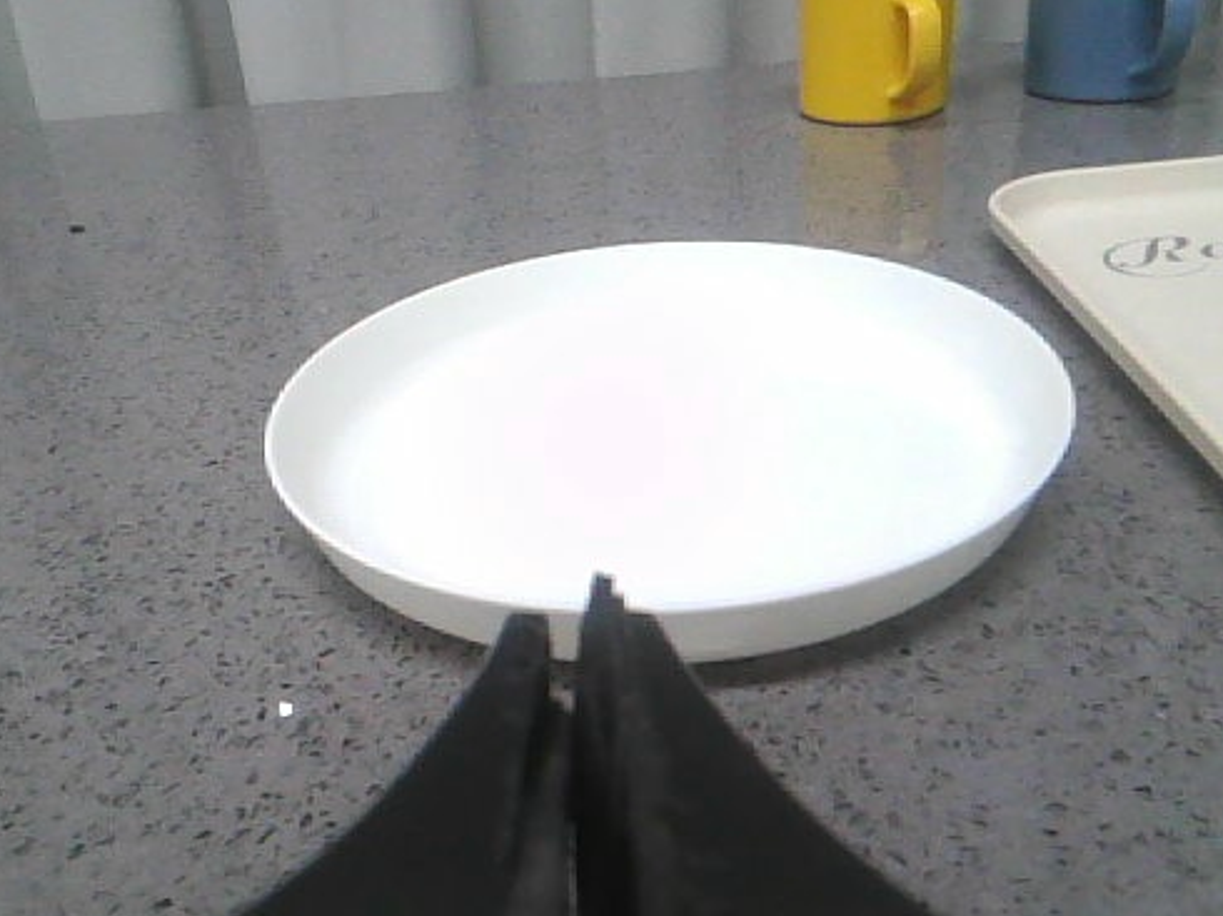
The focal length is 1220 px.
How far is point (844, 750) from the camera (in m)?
0.204
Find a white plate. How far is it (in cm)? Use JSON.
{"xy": [787, 440], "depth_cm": 29.5}
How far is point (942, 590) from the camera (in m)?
0.235
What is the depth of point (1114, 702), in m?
0.208
